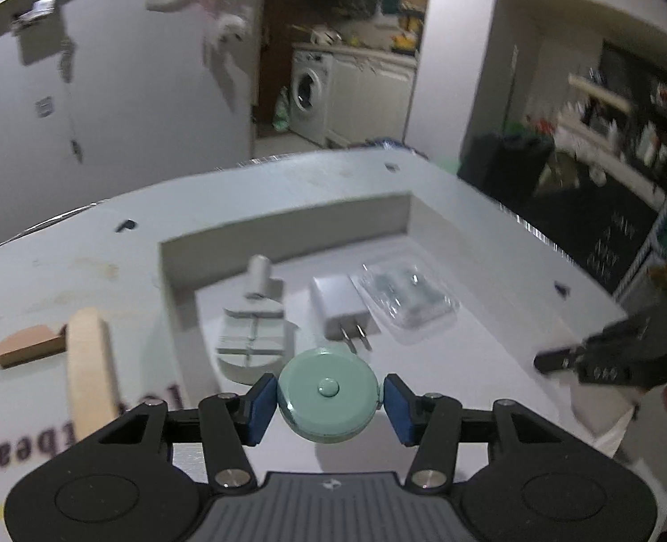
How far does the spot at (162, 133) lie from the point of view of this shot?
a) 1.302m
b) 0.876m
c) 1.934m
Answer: b
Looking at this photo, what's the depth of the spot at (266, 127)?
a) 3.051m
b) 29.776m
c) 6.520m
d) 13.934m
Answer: a
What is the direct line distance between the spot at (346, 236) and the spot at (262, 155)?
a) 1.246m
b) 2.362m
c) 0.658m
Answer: b
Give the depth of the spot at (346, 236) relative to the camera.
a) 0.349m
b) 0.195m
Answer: a
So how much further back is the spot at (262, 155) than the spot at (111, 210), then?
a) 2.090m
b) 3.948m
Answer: a
